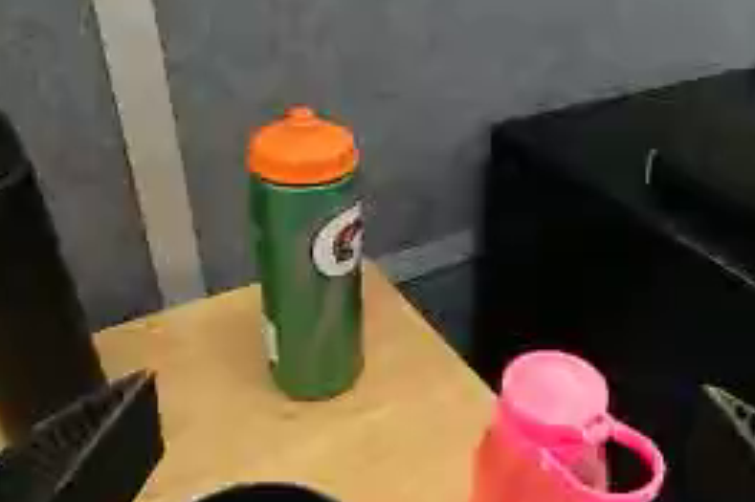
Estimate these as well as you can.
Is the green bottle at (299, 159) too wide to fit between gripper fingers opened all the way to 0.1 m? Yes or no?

No

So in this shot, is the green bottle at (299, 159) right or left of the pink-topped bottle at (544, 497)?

Left

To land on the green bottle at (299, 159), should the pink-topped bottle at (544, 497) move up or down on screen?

Up

